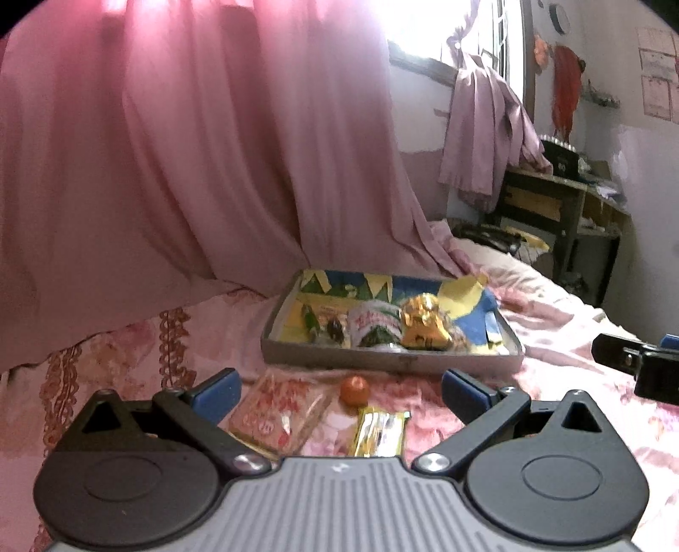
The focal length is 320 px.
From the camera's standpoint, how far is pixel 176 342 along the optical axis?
0.390m

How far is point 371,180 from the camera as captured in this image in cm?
68.3

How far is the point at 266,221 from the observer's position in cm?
61.8

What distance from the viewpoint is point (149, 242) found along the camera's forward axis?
0.516m

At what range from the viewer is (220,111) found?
47.5cm

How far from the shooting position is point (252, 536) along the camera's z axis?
0.039 metres

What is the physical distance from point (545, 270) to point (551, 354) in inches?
14.98

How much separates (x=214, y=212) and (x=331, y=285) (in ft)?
0.851

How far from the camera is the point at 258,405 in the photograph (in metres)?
0.305

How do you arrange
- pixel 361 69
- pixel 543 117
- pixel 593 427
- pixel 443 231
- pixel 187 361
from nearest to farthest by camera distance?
1. pixel 593 427
2. pixel 187 361
3. pixel 361 69
4. pixel 443 231
5. pixel 543 117

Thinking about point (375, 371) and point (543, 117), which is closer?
point (375, 371)

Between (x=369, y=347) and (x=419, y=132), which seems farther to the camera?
(x=419, y=132)

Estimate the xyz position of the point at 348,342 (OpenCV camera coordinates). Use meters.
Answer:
(0.010, 0.066, 0.447)

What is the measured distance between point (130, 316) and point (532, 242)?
940 mm

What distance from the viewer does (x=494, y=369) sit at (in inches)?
14.95

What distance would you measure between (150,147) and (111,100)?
0.144 m

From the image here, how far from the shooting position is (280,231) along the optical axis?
2.120 feet

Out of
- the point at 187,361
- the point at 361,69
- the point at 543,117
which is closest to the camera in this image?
the point at 187,361

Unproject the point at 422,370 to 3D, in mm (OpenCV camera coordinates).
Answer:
(103, 95, 384)

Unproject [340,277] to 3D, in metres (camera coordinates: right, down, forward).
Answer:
(-0.002, -0.036, 0.605)

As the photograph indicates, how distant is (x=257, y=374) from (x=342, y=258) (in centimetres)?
41.4

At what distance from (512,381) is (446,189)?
711 millimetres
